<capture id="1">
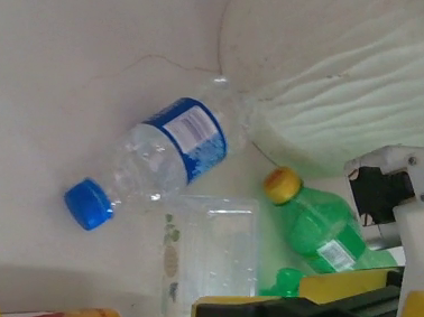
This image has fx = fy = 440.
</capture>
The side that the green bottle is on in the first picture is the right.
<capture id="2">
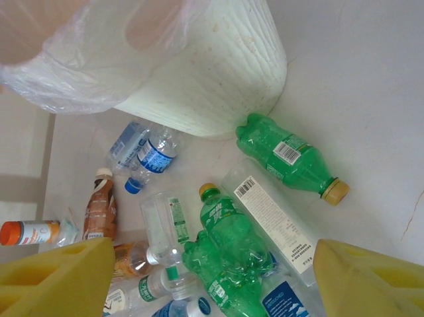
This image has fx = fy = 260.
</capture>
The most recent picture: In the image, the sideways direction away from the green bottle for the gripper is left.
